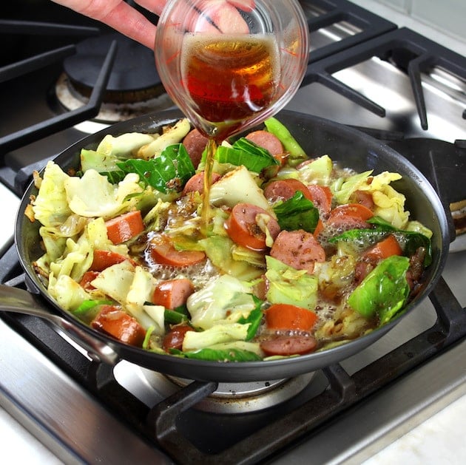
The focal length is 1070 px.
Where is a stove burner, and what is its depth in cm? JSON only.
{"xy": [223, 392], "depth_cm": 67.4}
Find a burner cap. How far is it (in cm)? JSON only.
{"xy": [123, 69], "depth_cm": 95.7}
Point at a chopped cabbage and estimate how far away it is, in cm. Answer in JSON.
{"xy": [100, 194], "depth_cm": 74.4}
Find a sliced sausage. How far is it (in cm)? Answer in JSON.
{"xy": [289, 345], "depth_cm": 63.6}
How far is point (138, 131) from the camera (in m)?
0.800
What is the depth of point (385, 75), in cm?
95.2
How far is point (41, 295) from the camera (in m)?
0.654
